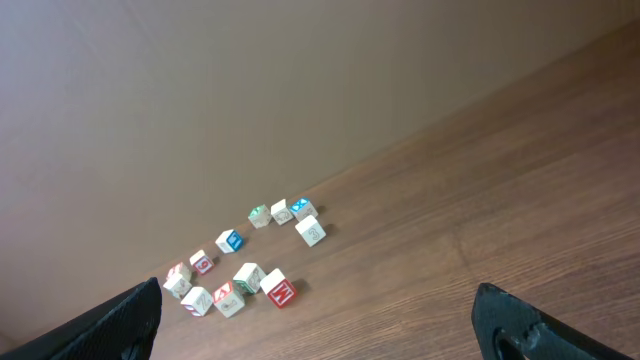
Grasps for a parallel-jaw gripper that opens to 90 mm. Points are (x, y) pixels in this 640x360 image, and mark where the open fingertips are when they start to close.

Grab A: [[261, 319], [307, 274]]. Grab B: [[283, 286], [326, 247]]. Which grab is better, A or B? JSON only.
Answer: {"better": "A", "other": "finger_hits_object"}

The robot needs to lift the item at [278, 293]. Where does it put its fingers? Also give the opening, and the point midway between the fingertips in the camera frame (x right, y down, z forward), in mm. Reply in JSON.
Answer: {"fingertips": [[265, 307], [297, 278]], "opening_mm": 51, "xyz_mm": [-43, 141, 402]}

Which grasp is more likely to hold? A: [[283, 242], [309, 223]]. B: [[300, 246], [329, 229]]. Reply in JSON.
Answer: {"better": "B", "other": "misses"}

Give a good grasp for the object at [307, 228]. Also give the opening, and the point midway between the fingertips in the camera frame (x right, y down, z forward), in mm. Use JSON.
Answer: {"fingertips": [[299, 245], [327, 223]], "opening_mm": 51, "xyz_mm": [-5, 81, 474]}

